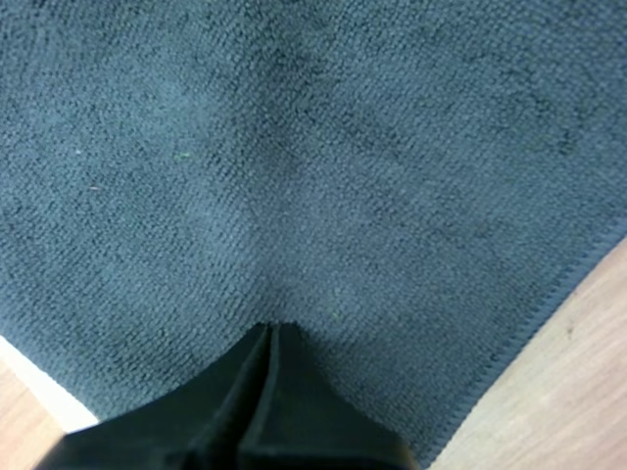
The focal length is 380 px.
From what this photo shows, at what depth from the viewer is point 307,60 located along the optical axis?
0.109m

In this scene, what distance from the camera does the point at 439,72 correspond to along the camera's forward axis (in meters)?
0.105

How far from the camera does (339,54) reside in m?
0.108

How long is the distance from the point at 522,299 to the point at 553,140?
44 mm

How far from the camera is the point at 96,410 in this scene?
0.120 metres

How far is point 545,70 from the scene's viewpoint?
0.331ft

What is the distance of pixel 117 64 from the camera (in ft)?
0.386

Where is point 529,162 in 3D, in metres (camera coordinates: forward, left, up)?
(0.104, -0.059, 0.021)

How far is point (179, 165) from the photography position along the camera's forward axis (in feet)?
0.386

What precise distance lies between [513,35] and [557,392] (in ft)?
0.338

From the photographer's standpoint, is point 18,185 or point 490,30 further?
point 18,185

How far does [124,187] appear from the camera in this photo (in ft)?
0.396

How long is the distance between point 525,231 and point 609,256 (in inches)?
1.09

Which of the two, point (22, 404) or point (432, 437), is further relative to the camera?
point (22, 404)

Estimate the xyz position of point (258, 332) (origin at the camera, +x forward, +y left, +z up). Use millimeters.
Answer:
(105, 16, -26)

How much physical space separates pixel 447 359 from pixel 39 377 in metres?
0.142

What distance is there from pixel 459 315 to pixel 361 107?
0.216 feet

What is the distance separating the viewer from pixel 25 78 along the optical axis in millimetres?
119

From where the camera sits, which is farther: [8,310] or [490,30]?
[8,310]

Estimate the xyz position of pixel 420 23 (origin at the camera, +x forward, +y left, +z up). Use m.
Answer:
(0.105, -0.029, 0.060)

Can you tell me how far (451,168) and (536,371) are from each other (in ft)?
0.217
